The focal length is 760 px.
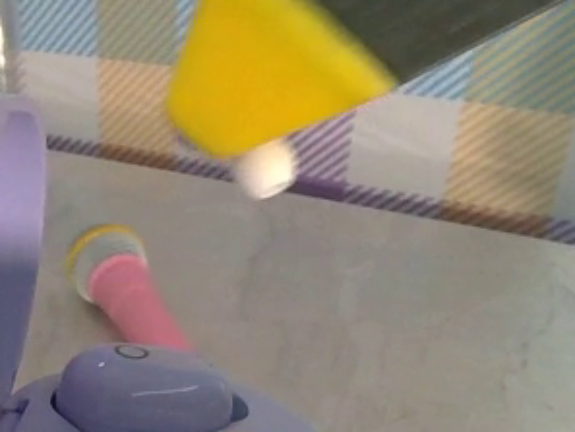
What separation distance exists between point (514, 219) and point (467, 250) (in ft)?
0.425

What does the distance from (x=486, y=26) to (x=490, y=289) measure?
1.451 feet

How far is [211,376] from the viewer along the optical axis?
87mm

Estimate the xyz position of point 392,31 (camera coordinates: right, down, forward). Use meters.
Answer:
(0.015, -0.027, 0.119)

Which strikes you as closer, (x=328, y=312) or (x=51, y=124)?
(x=328, y=312)

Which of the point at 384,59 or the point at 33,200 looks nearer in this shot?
the point at 33,200

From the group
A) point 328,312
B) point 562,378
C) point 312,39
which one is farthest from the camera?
point 328,312

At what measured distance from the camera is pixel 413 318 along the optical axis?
499 mm

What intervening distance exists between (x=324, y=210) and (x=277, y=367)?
0.231 meters

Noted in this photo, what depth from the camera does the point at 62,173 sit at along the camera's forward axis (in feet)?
2.221

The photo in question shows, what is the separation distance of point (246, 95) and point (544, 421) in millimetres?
343

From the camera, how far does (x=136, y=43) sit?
75.2 cm

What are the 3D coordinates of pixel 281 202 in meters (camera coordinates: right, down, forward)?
(-0.006, -0.011, 0.655)

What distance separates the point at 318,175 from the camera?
0.747m

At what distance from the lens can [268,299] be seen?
1.653 feet

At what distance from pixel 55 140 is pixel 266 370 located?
1.605ft

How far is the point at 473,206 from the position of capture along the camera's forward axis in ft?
2.348

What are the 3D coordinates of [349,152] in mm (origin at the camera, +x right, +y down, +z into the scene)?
(54, -57, 730)

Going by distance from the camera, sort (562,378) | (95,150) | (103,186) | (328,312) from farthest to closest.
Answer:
(95,150) > (103,186) > (328,312) > (562,378)

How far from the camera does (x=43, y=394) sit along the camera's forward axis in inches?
3.36

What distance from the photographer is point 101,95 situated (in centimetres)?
78.3

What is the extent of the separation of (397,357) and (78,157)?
15.52 inches

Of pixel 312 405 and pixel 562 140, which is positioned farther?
pixel 562 140
